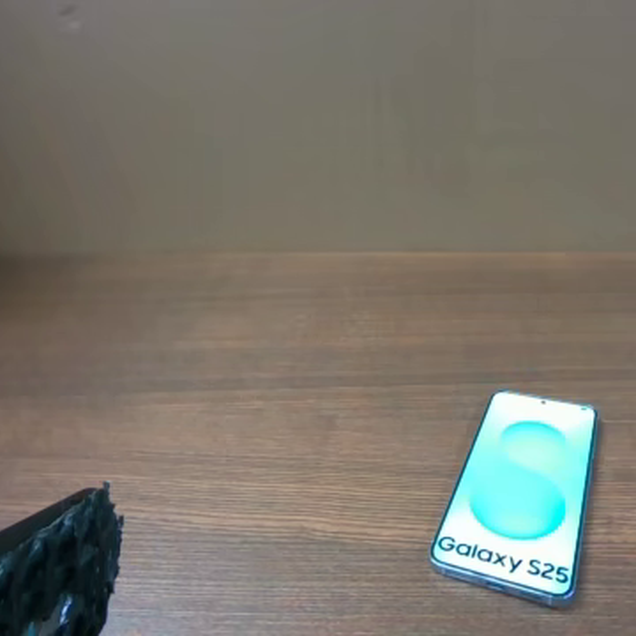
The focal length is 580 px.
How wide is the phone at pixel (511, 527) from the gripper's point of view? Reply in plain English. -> Edge to edge, the phone at pixel (511, 527) spans 7.0 centimetres.
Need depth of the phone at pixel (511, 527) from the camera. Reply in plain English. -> In camera coordinates, the phone at pixel (511, 527) has a depth of 29.6 centimetres.
